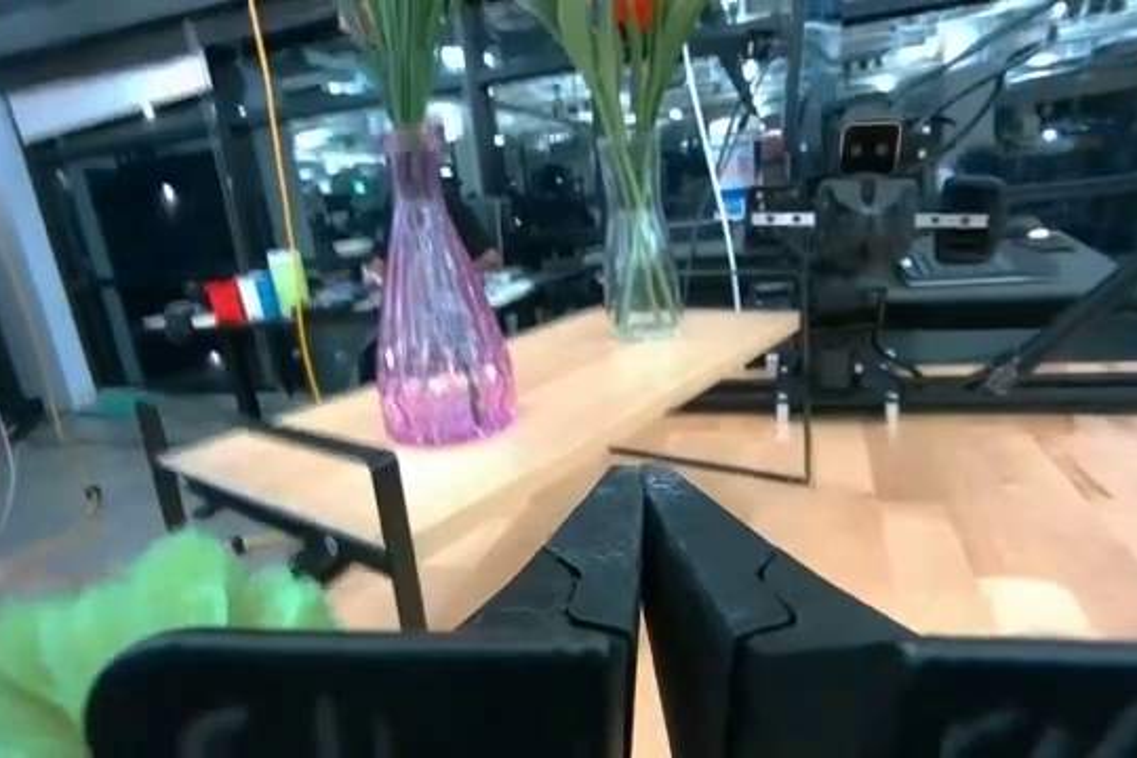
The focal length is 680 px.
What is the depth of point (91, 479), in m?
3.312
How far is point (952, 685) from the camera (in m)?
0.035
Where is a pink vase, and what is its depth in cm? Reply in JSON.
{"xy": [447, 369], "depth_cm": 32.4}
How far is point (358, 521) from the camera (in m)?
0.257
